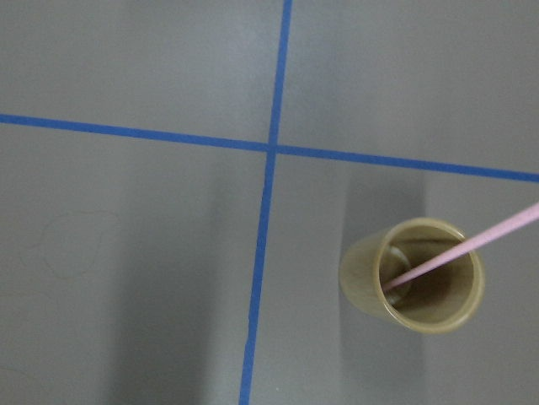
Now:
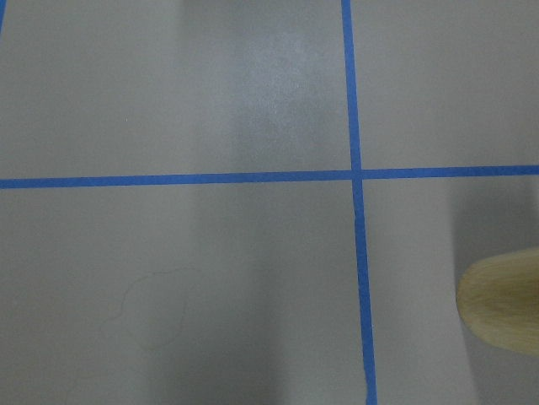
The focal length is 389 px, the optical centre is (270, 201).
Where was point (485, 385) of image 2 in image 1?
[350, 342]
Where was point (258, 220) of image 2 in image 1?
[178, 177]
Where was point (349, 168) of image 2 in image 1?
[266, 141]
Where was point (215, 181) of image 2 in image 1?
[144, 137]
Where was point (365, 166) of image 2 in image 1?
[280, 142]
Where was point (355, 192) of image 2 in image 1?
[268, 164]
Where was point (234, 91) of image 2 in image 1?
[174, 58]
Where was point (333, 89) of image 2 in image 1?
[265, 68]
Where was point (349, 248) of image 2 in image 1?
[254, 212]
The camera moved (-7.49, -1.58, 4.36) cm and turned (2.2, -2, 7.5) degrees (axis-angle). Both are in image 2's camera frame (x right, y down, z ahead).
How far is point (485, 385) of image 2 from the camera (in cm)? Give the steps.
Match in image 1: (350, 342)
Lens distortion: small
Without the rotation = (350, 342) rotated by (-2.2, 2, -7.5) degrees = (385, 348)
Shift in x = 385 − 485 = -100 px
Pixels from centre = 385 − 270 = 115 px
Depth = (focal length × move right − pixels from centre × move ahead) / shift = (389 × (-7.49) − 115 × 4.36) / (-100) = (-2913.61 − 501.4) / (-100) = -3415.01 / (-100) = 34.2 cm
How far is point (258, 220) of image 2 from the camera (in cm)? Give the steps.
Match in image 1: (178, 177)
Lens distortion: small
Without the rotation = (178, 177) rotated by (-2.2, 2, -7.5) degrees = (191, 203)
Shift in x = 191 − 258 = -67 px
Pixels from centre = 191 − 270 = -79 px
Depth = (focal length × move right − pixels from centre × move ahead) / shift = (389 × (-7.49) − (-79) × 4.36) / (-67) = (-2913.61 − (-344.44)) / (-67) = -2569.17 / (-67) = 38.3 cm
